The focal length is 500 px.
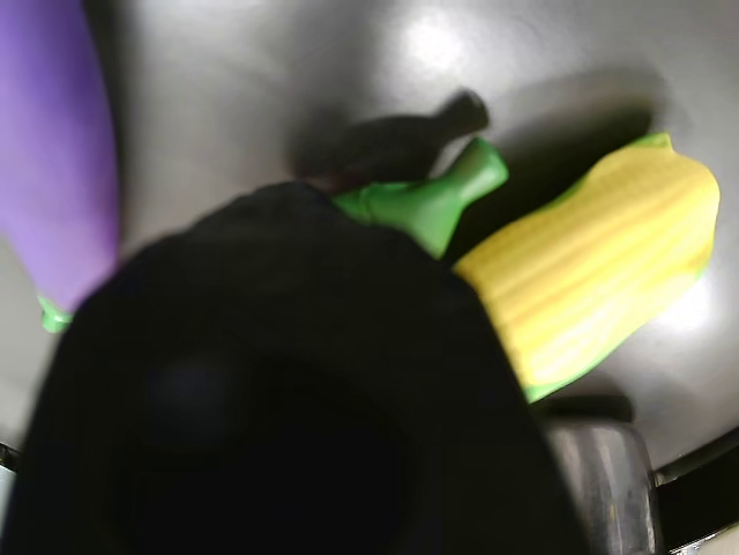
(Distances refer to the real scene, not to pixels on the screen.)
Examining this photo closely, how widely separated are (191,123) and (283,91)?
0.03 meters

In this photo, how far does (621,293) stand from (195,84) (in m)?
0.11

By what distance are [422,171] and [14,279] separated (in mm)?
162

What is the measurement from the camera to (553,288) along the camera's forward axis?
0.11 metres

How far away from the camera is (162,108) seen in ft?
0.36

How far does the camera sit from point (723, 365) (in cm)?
23.0

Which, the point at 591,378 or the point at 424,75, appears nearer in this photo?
the point at 424,75

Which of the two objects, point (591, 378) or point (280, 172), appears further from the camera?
point (591, 378)

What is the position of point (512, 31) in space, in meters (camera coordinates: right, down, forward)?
(0.035, -0.056, 0.096)

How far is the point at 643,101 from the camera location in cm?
10.6

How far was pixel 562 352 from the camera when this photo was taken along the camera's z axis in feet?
0.36

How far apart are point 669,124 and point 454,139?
6.5cm

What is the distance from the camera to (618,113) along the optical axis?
110 mm

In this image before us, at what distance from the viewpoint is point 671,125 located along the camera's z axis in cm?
11.1

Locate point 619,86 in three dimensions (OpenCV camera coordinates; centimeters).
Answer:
(6.7, -5.0, 10.4)

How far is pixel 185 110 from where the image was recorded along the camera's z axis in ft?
0.36

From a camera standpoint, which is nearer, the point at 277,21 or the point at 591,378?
the point at 277,21

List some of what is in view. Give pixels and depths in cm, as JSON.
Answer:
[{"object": "corn", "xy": [601, 272], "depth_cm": 10.2}]
